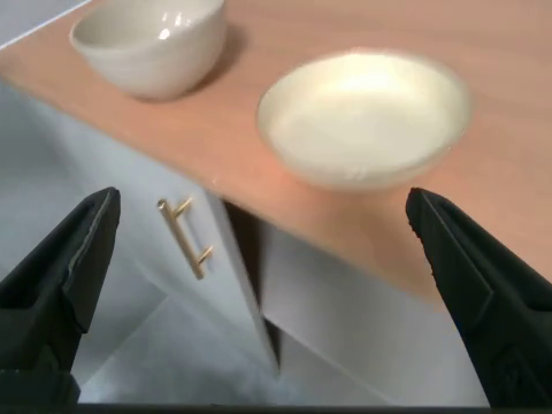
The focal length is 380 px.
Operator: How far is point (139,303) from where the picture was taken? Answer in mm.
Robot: approximately 1032 millimeters
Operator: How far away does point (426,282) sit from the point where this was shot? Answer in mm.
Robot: approximately 218 millimeters
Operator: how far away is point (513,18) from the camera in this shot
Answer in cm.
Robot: approximately 41.3 centimeters
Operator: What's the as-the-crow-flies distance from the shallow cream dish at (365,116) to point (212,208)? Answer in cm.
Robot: approximately 16.2 centimeters
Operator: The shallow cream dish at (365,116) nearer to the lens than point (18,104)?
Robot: yep
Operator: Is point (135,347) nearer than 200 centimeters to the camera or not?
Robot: yep
